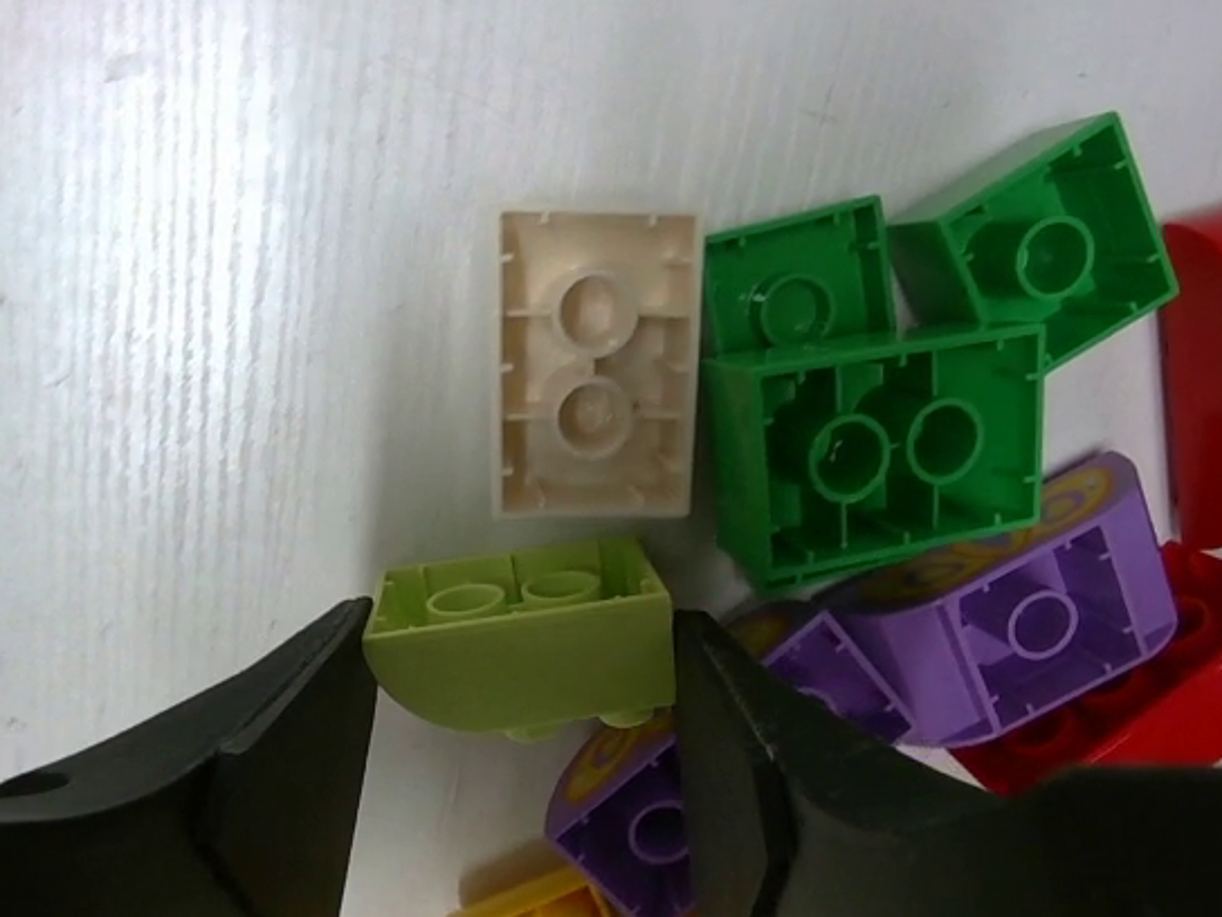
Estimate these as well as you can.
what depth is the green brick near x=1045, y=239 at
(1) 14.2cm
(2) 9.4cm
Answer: 1
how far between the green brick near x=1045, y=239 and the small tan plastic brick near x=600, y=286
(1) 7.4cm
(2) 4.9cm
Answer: 1
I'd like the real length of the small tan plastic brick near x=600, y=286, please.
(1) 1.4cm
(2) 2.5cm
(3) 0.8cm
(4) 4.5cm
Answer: 4
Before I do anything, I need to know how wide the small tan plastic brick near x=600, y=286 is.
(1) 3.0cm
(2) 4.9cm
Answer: 1
